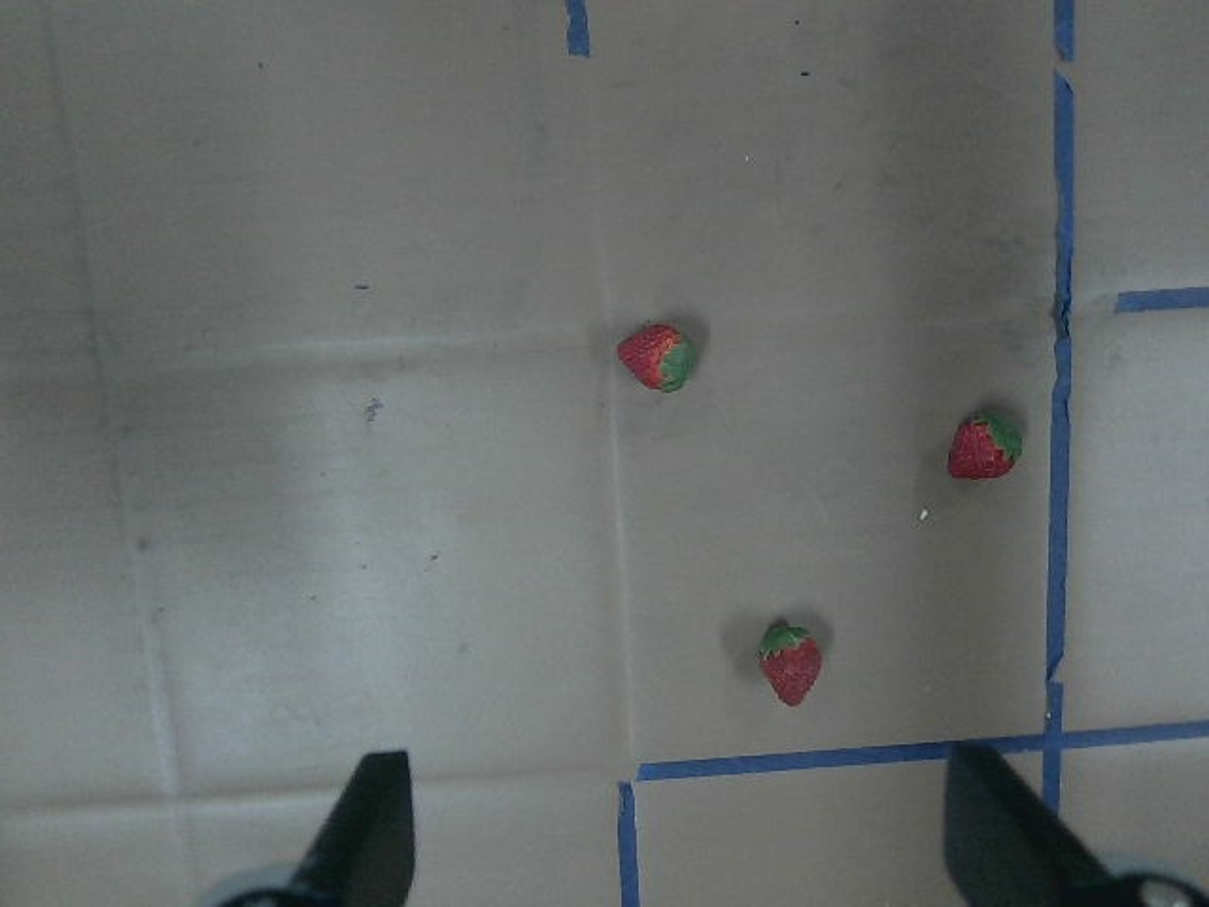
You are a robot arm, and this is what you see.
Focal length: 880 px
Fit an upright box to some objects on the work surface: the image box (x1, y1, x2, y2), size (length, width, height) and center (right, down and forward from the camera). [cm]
red strawberry: [618, 325, 695, 393], [3.2, 2.8, 2.7], [2.6, -4.8, 43.0] cm
red strawberry: [948, 414, 1022, 480], [3.2, 2.8, 2.9], [18.9, -0.3, 44.1] cm
red strawberry: [759, 622, 822, 707], [3.4, 3.1, 2.2], [9.8, 10.8, 46.0] cm

